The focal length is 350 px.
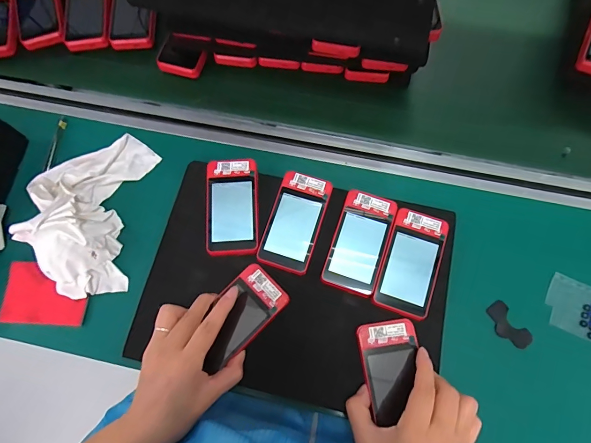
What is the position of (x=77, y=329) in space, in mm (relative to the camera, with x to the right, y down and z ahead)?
(-256, 127, 415)

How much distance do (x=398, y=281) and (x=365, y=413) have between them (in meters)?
0.141

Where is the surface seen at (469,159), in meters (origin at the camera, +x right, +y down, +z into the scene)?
(0.234, -0.083, 0.476)

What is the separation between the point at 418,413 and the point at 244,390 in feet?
0.628

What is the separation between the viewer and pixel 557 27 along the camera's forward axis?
20.82 inches

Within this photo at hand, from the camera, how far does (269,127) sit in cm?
49.2

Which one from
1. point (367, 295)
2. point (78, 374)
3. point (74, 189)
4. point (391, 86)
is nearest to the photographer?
point (367, 295)

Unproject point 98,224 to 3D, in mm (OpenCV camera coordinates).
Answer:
(-242, 3, 434)

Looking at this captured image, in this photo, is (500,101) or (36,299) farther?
(500,101)

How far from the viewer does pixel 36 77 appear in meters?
0.537

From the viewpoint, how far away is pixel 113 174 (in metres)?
0.465

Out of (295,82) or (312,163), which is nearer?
(312,163)

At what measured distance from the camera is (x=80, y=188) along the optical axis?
454mm

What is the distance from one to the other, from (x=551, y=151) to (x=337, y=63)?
1.087 ft

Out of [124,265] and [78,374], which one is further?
[78,374]

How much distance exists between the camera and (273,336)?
42.2 cm

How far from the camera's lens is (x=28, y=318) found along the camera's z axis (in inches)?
16.34

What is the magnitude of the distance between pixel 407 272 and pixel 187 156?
1.043 feet

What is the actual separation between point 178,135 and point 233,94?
10.9 centimetres

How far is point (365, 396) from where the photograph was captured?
360 mm

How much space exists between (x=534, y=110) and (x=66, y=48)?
70.4cm

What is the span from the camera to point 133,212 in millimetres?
456

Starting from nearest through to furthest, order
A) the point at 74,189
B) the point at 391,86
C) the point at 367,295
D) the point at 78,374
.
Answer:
the point at 367,295 → the point at 74,189 → the point at 391,86 → the point at 78,374
